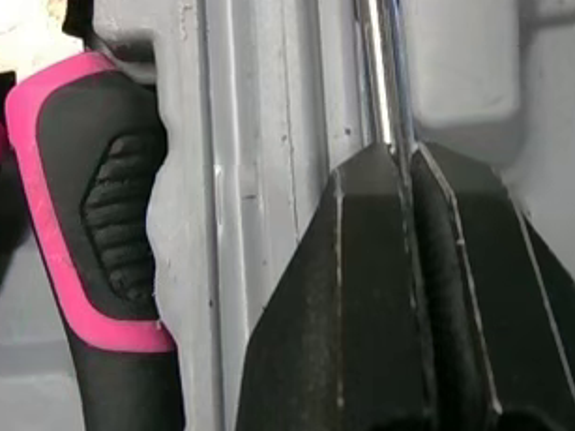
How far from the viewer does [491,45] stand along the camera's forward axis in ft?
0.330

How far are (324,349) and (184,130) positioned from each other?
53 mm

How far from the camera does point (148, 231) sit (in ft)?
0.355

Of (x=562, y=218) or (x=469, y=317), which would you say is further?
(x=562, y=218)

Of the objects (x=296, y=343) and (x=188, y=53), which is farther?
(x=188, y=53)

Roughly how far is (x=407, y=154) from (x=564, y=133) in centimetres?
2.7

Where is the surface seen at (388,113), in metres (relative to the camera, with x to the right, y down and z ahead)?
(0.015, -0.015, 0.104)

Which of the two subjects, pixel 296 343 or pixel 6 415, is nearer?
pixel 296 343

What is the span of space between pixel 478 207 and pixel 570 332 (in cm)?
1.9

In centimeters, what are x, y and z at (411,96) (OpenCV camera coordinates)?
(1.8, -1.7, 10.3)

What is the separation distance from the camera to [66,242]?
108mm

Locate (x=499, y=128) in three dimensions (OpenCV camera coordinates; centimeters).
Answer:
(3.0, -1.2, 10.2)

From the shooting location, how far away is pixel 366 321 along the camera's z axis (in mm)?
64

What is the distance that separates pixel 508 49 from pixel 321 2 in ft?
0.093

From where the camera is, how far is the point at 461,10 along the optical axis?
102 millimetres

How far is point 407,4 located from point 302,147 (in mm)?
26

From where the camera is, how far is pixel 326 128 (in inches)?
4.16

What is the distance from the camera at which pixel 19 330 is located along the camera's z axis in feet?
0.400

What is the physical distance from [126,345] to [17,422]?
0.087 feet

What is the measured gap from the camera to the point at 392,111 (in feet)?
0.340

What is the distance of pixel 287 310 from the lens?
0.070 meters
